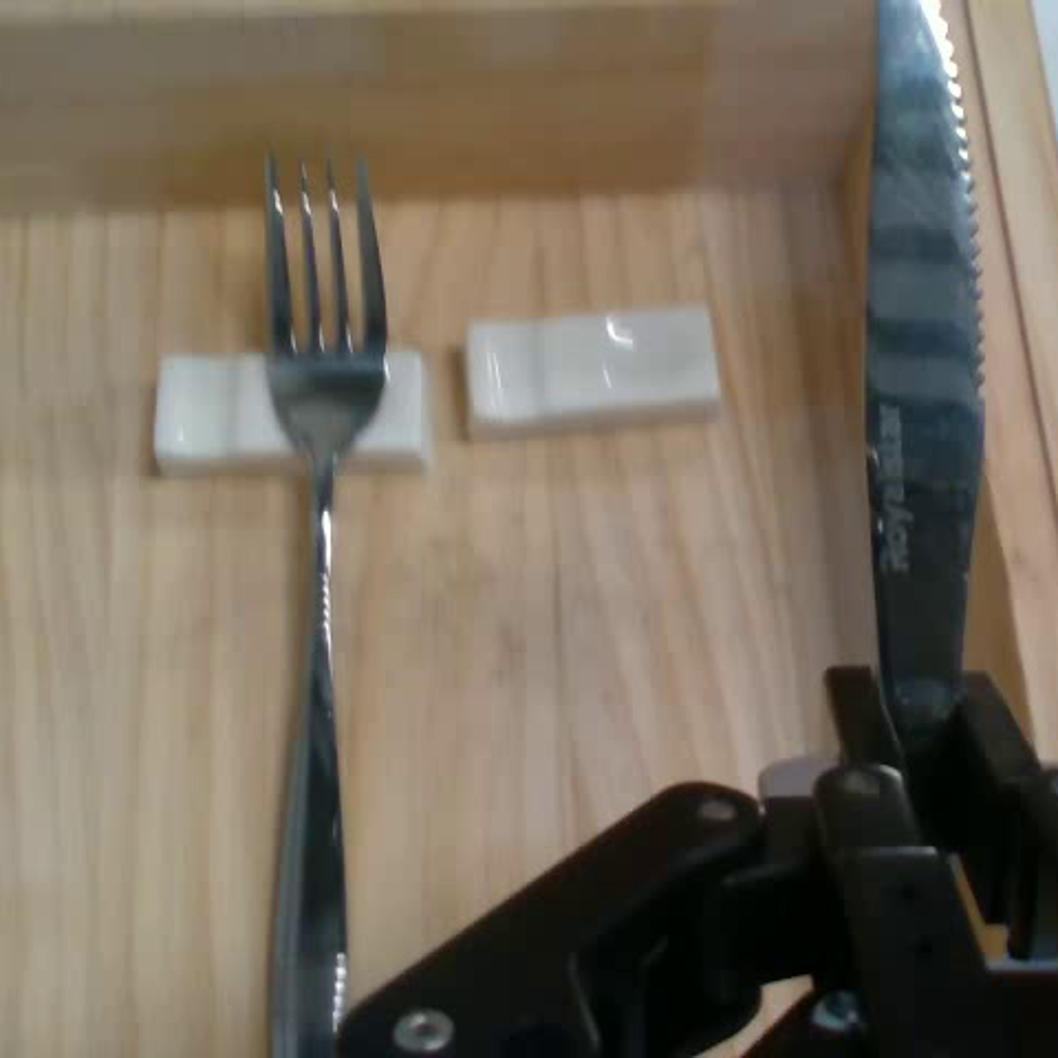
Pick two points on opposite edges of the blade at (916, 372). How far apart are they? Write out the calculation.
Physical size ≈ 1.4 cm
Edges: (867, 372), (979, 372)
Size in the image = 979 − 867 = 112 px
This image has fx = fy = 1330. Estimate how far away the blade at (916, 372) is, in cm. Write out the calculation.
Depth = focal length × physical size / size in the image = 1330 × 1.4 / 112 = 16.6 cm
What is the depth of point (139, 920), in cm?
35.6
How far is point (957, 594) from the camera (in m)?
0.168
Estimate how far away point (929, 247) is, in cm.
16.2
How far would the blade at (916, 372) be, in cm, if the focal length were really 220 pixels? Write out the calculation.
Depth = focal length × physical size / size in the image = 220 × 1.4 / 112 = 2.8 cm
